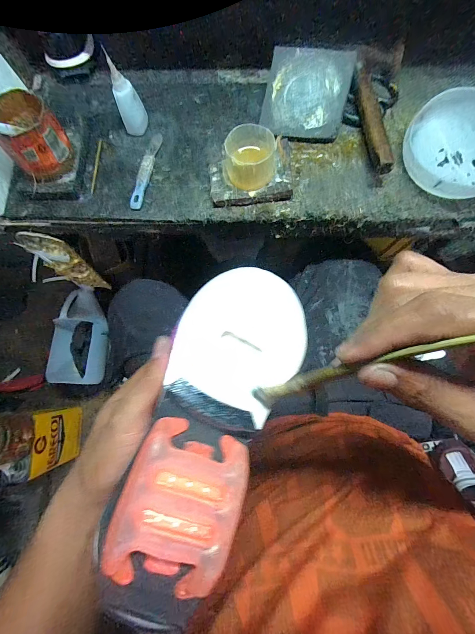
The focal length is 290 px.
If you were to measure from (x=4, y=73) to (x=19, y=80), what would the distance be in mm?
21

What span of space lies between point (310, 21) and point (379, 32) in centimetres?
10.4

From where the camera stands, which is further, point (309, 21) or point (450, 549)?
point (309, 21)

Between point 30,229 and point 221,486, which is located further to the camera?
point 30,229

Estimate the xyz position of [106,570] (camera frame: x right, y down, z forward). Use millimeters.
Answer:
(-71, 138, 157)

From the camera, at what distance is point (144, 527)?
0.162 m

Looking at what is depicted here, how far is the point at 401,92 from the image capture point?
0.441 meters

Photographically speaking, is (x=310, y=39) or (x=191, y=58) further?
(x=191, y=58)

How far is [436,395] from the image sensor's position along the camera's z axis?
0.452 feet

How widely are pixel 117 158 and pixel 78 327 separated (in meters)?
0.593

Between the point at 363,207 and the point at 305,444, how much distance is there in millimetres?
330

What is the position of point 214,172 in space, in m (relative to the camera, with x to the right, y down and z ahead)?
(-0.035, -0.214, 0.429)

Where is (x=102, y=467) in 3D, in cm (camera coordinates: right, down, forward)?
(-9.0, 10.0, 19.2)

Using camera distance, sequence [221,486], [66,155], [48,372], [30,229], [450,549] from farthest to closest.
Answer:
[48,372]
[30,229]
[66,155]
[450,549]
[221,486]

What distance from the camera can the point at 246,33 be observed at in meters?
0.465

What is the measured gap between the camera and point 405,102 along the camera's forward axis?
0.440 meters

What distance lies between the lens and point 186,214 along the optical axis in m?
0.429

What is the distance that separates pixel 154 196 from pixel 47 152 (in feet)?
0.482

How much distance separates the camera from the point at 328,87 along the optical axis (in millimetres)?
414

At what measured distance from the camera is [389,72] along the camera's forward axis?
0.434 meters

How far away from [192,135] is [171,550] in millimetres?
516

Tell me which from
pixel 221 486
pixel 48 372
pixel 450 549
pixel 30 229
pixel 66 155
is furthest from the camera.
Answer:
pixel 48 372

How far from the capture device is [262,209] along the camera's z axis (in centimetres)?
42.1
